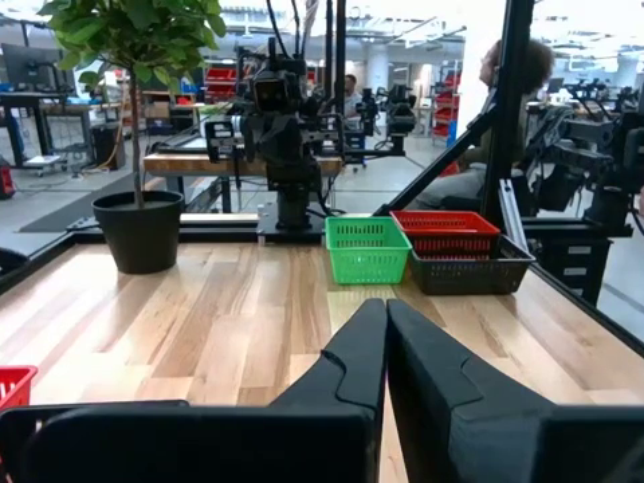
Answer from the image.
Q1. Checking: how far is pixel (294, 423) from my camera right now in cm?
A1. 3.5 cm

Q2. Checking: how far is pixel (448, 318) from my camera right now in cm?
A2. 51.6 cm

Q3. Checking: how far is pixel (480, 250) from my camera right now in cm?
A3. 65.9 cm

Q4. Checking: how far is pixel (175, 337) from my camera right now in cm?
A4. 48.4 cm

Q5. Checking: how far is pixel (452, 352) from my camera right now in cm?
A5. 7.3 cm

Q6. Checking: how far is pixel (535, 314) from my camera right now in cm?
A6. 52.6 cm

